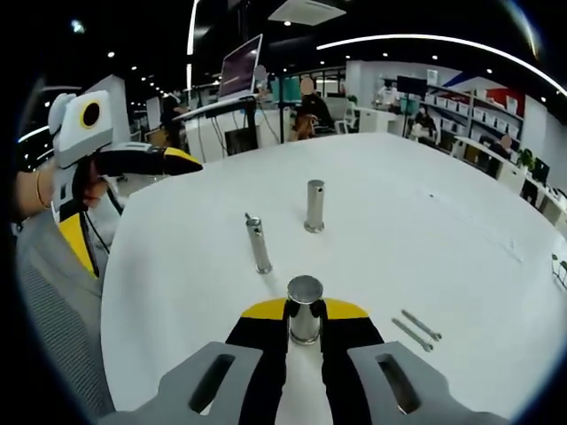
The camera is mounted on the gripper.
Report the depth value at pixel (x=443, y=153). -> approximately 64.9 centimeters
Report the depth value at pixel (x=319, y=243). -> approximately 22.3 centimeters
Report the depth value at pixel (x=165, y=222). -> approximately 26.3 centimeters
